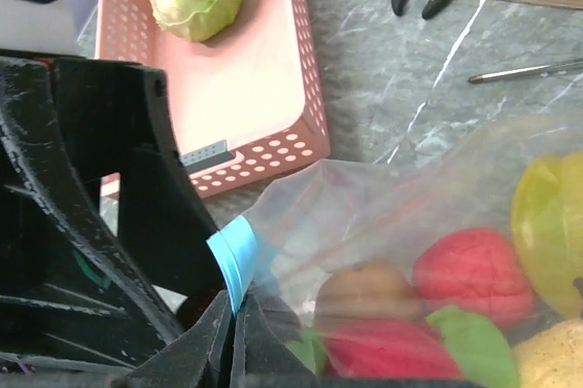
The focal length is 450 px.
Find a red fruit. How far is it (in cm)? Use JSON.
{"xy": [469, 275], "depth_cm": 24.3}
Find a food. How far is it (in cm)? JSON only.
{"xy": [572, 218], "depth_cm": 24.7}
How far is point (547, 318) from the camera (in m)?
0.23
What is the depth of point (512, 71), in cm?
32.3
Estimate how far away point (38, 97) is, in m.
0.14
